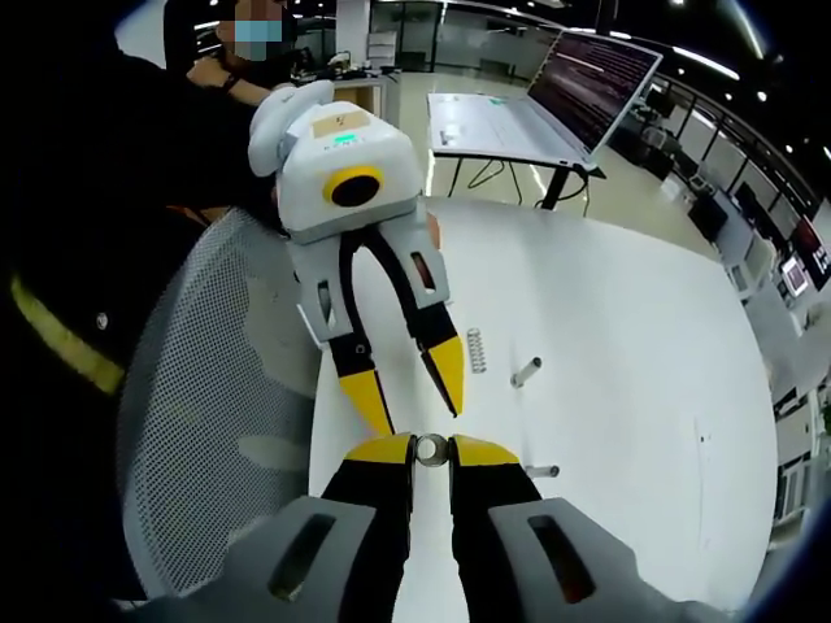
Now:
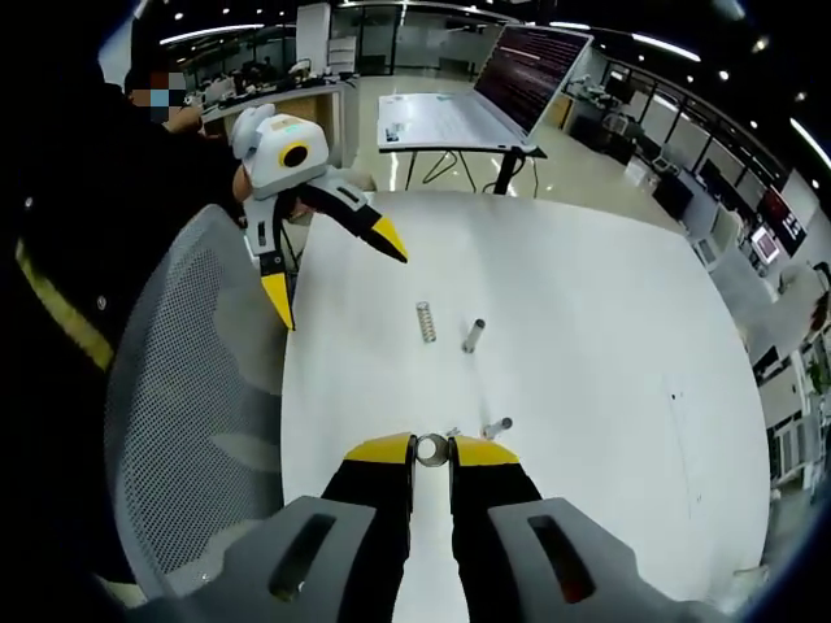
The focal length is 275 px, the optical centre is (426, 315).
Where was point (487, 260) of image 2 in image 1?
[540, 284]
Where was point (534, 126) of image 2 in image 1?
[598, 144]
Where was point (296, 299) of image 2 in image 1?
hidden
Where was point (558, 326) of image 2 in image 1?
[606, 361]
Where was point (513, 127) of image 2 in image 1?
[574, 143]
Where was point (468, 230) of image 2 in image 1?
[521, 248]
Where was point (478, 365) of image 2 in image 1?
[525, 400]
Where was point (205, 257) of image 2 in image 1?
[237, 263]
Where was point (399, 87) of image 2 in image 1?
[439, 85]
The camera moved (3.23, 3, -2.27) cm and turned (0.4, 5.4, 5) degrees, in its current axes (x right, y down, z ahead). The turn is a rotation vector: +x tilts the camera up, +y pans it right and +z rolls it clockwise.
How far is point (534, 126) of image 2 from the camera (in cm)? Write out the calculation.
Same point in image 1: (598, 144)
Lens distortion: too large to triangulate
Depth by eye ≈ 33.9 cm
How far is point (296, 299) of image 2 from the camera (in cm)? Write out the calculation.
Same point in image 1: hidden, so can't triangulate
Depth by eye ≈ 34.8 cm
